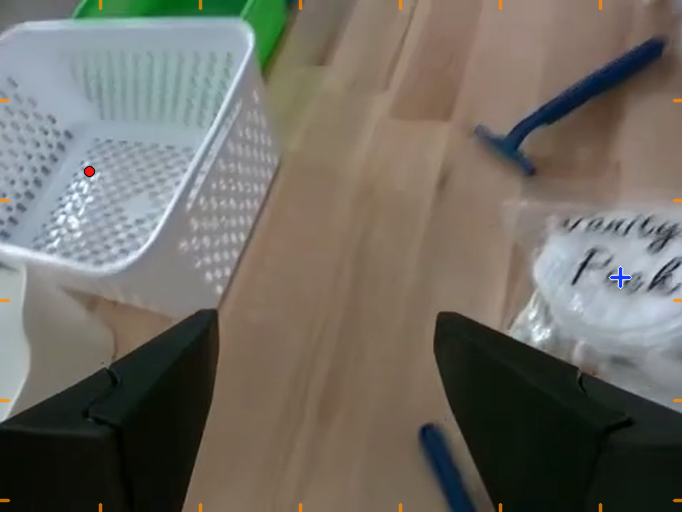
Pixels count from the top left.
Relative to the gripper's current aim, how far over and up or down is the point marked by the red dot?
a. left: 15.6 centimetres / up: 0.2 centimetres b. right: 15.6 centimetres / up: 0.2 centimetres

a. left: 15.6 centimetres / up: 0.2 centimetres

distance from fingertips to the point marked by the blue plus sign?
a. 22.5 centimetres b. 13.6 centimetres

b. 13.6 centimetres

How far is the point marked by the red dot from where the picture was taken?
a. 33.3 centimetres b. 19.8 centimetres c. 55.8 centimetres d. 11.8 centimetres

a. 33.3 centimetres

